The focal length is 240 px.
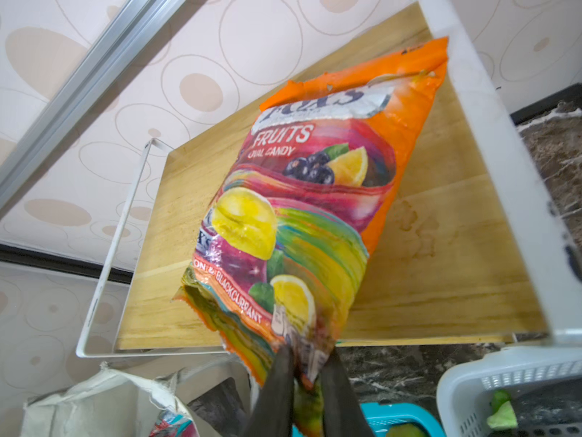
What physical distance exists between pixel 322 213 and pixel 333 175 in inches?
0.60

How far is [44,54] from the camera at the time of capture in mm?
305

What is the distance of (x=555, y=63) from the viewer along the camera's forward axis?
1.137 feet

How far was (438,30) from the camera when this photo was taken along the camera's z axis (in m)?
0.112

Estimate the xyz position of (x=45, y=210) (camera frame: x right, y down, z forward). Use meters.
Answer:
(-0.517, -0.017, 0.553)

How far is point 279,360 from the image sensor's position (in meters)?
0.082

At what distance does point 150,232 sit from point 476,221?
27.5cm

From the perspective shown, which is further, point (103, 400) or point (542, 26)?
point (103, 400)

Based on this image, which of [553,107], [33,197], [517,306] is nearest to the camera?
[517,306]

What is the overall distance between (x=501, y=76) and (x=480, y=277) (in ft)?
1.457

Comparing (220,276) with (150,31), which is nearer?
(220,276)

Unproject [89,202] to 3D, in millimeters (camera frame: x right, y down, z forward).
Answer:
(-425, -32, 548)

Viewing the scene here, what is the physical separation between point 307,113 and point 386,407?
1.041 ft

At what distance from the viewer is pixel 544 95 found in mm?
390

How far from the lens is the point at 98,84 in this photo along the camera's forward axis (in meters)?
0.303

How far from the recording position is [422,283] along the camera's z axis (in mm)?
102

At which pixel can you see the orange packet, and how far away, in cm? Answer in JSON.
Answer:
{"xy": [309, 212], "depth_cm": 9.3}

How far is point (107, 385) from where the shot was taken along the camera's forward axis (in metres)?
0.396
